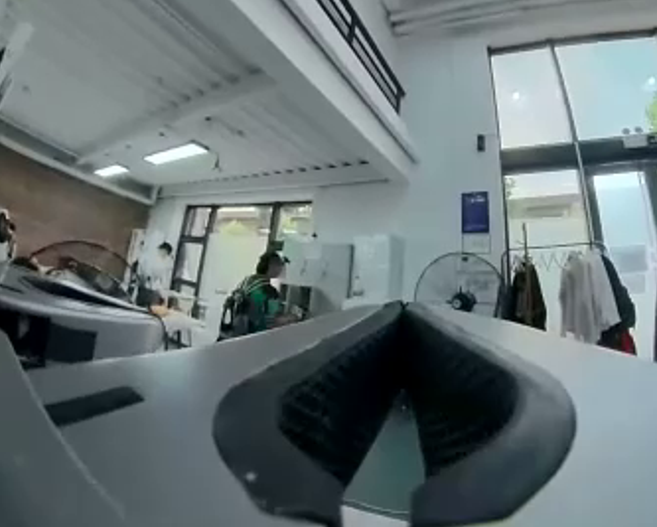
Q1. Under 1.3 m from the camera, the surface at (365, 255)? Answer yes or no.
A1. no

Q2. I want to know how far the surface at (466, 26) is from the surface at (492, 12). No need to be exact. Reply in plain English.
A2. The vector from the surface at (466, 26) to the surface at (492, 12) has a length of 0.5 m.

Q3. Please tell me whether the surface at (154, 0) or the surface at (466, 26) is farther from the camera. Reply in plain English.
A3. Of the surface at (154, 0) and the surface at (466, 26), the one farther from the camera is the surface at (466, 26).

